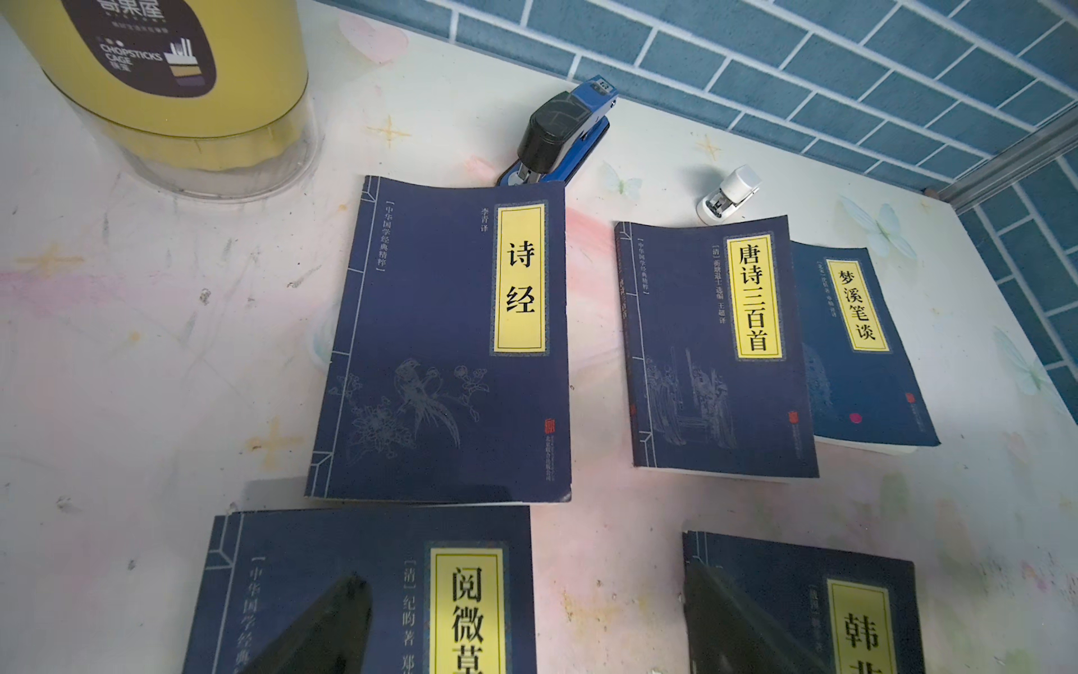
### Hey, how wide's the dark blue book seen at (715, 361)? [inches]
5.0 inches

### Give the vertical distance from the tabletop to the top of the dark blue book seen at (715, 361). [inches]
1.9 inches

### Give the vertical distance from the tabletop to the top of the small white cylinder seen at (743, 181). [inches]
1.7 inches

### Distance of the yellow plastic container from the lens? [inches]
6.4 inches

